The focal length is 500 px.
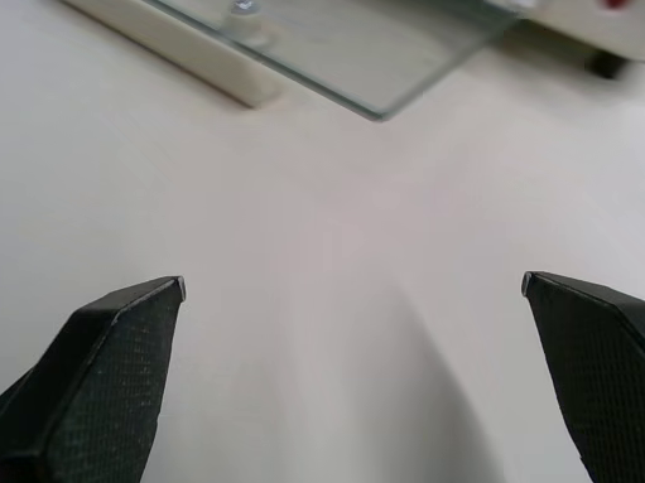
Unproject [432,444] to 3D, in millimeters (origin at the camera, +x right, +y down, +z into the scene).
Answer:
(26, 48, 116)

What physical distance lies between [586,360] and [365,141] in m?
0.14

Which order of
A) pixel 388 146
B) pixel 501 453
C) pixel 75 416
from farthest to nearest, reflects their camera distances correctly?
pixel 388 146 → pixel 501 453 → pixel 75 416

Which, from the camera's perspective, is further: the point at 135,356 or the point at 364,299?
the point at 364,299

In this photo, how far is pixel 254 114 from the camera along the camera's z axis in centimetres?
20.9

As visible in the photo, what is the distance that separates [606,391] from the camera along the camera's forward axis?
71mm

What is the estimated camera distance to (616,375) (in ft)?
0.23

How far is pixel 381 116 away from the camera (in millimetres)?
212

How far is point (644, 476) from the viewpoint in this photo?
6.3cm

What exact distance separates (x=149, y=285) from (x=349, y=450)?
6.0 cm

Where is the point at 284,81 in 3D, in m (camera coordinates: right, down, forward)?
(-0.017, -0.072, 0.225)

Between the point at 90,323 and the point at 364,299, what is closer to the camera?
the point at 90,323

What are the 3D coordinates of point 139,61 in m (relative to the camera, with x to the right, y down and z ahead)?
(-0.084, -0.083, 0.231)

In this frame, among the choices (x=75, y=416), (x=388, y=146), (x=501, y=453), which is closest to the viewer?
(x=75, y=416)

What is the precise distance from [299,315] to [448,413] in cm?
4.7

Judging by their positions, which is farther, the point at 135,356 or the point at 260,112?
the point at 260,112

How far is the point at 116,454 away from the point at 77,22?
25.0 centimetres

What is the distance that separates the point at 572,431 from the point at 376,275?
7.7 centimetres

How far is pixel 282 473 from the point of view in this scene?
0.360ft

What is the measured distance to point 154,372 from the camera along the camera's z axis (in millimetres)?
85

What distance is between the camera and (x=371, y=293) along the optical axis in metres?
0.15

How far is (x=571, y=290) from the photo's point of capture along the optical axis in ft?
0.28

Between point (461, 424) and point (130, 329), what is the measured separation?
82 millimetres
